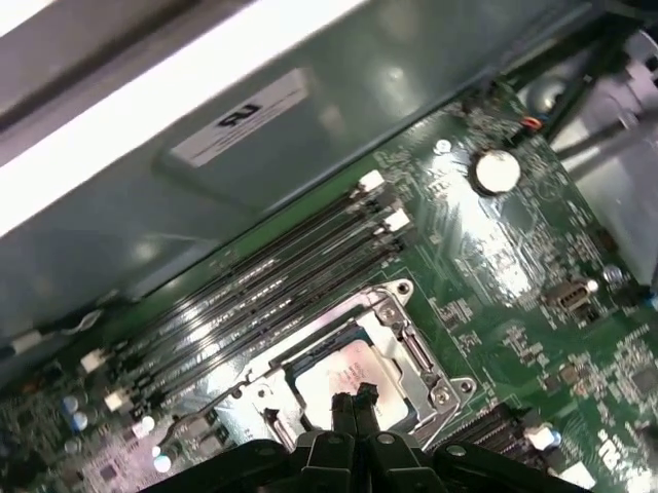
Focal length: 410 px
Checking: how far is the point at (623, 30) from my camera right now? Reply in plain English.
The point at (623, 30) has a depth from the camera of 7.6 in.
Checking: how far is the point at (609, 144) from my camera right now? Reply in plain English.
The point at (609, 144) has a depth from the camera of 8.3 in.
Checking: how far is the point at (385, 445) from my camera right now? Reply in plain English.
The point at (385, 445) has a depth from the camera of 4.2 in.
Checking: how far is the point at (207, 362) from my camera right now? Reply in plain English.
The point at (207, 362) has a depth from the camera of 7.7 in.
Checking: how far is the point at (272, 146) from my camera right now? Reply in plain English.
The point at (272, 146) has a depth from the camera of 4.5 in.
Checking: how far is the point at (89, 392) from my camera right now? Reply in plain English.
The point at (89, 392) has a depth from the camera of 7.8 in.
